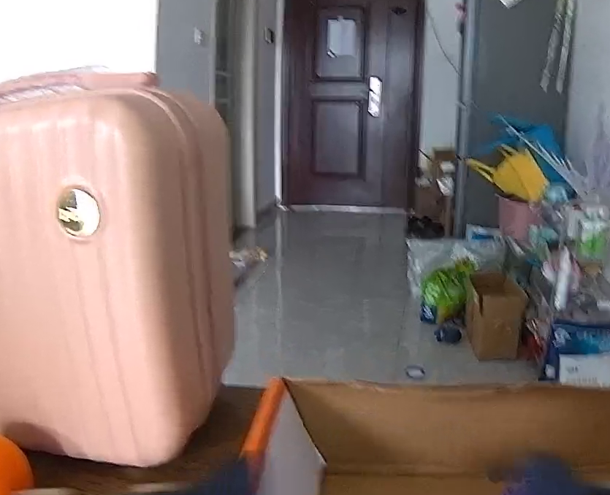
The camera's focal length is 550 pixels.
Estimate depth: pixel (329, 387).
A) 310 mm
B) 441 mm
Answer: A) 310 mm
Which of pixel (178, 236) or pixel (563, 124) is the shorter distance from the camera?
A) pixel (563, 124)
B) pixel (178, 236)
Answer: B) pixel (178, 236)
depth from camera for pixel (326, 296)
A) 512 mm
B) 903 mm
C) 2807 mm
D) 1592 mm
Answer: C) 2807 mm
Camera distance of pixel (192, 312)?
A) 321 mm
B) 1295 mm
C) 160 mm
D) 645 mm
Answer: A) 321 mm
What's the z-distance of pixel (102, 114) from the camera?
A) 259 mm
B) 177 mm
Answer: A) 259 mm
